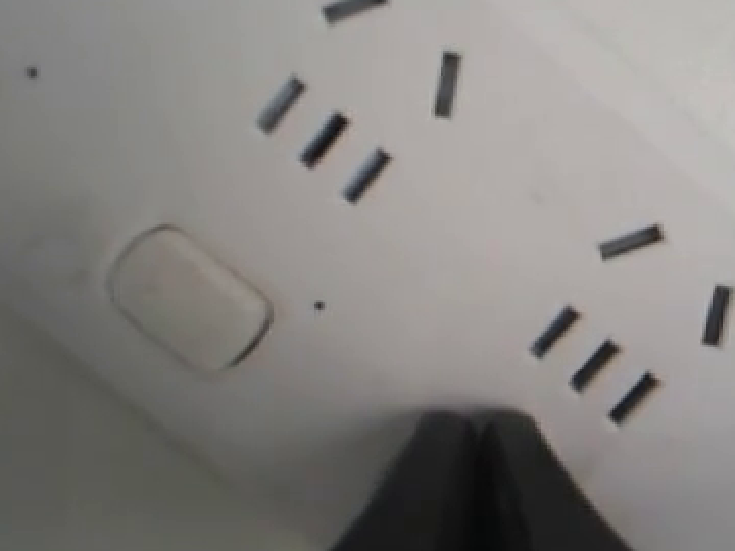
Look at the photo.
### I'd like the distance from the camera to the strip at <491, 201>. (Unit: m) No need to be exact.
0.12 meters

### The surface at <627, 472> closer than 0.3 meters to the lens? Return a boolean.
true

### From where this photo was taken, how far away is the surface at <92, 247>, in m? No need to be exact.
0.12 meters

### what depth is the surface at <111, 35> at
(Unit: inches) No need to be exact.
5 inches

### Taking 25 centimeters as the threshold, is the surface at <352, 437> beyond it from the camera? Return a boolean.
false

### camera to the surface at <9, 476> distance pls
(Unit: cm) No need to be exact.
13 centimeters

